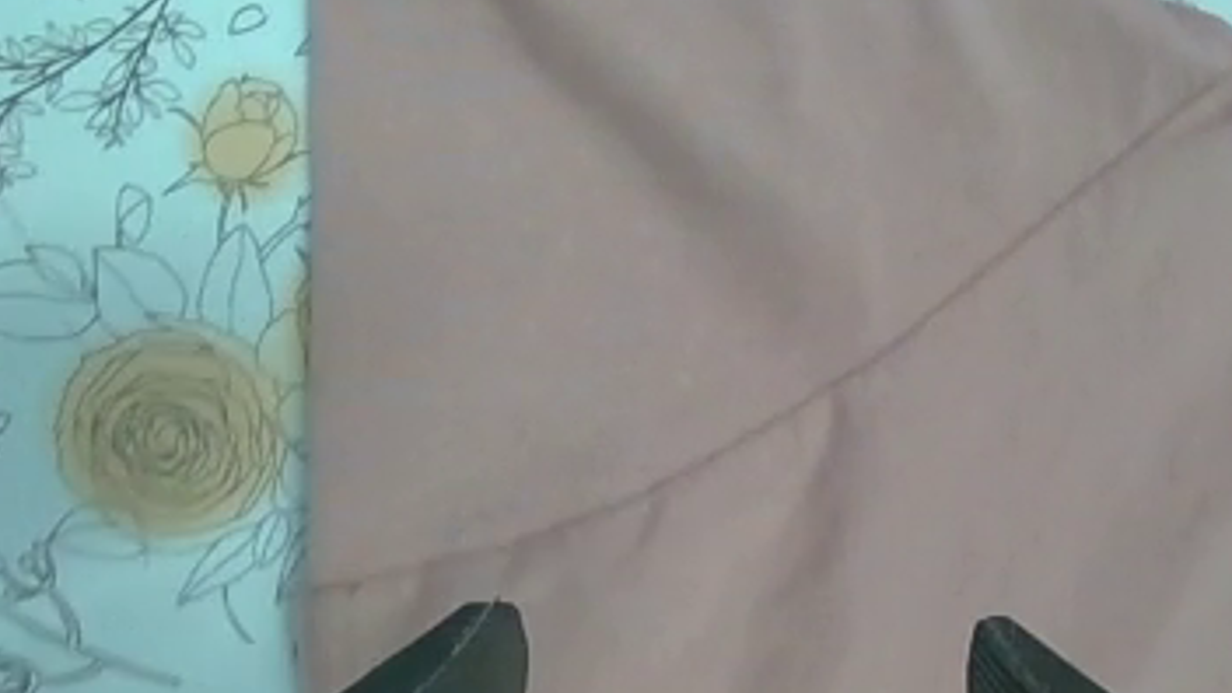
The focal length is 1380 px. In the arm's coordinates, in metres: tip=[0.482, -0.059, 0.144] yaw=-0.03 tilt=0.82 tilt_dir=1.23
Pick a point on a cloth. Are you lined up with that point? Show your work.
Cloth: at (824, 278)
Where the gripper would land, going straight down: (539, 499)
Error right in the image ≈ 0.059 m
Error up in the image ≈ 0.044 m
Image right, in the arm's axes = (cos(yaw), sin(yaw)) = (cos(-0.03), sin(-0.03)) = (1.000, -0.030)
Image up, in the arm's axes = (-sin(yaw), cos(yaw)) = (0.030, 1.000)
Move = error right × image right + error up × image up = 0.059 × (1.000, -0.030) + 0.044 × (0.030, 1.000) = (0.060, 0.042) m
Goal = tip + move = (0.482, -0.059) + (0.060, 0.042) = (0.542, -0.017) m
Length of the move = √(0.060² + 0.042²) = 0.073 m
Lined up (within 0.02 m)? 0.073 ≥ 0.02, so no
